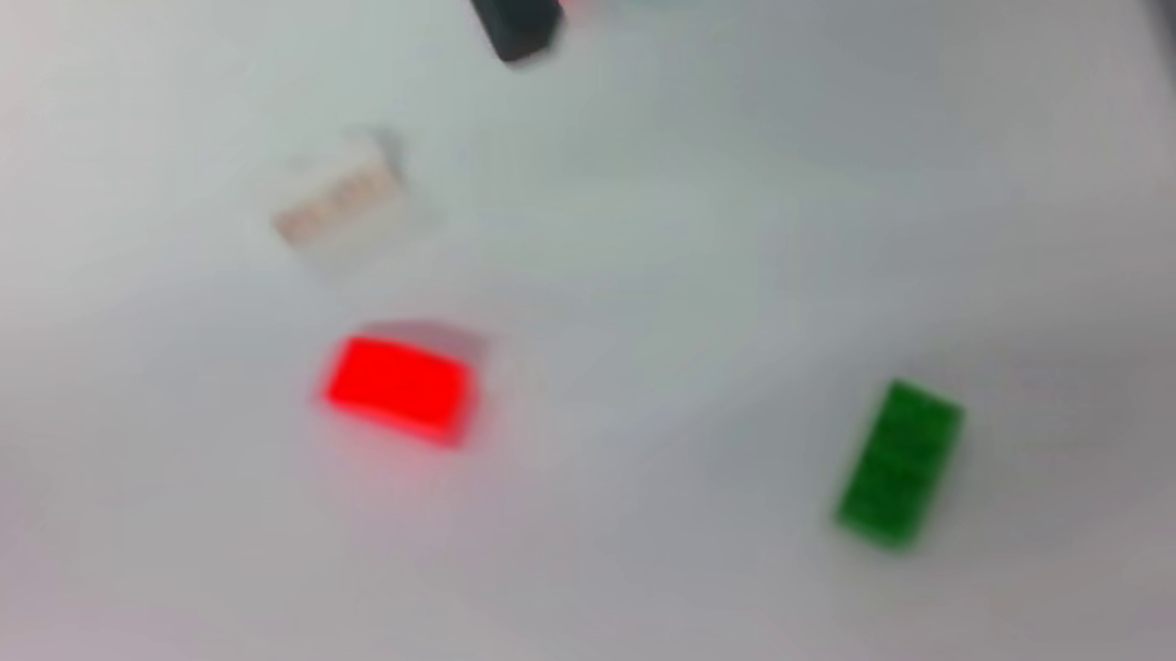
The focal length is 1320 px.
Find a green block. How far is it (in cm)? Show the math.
Location: (897, 461)
Edges: (869, 542), (931, 390)
Size in pixels = √((931 − 869)² + (542 − 390)²) = 164 px
Real size ≈ 3.5 cm
Depth = focal length × real size / size in pixels = 1320 × 3.5 / 164 = 28.2 cm
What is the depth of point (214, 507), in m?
0.291
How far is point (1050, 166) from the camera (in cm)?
30.3
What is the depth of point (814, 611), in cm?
26.9
